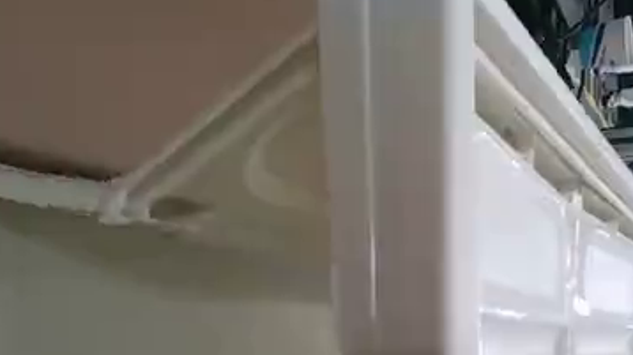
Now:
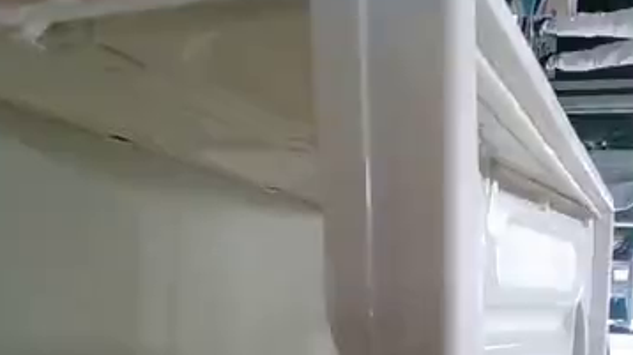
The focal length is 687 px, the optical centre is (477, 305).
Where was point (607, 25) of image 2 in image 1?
out of view
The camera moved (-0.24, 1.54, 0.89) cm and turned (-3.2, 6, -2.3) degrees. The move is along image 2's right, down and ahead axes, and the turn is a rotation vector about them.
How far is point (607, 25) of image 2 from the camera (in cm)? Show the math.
In image 1: out of view, so can't triangulate
Estimated depth ≈ 386.0 cm
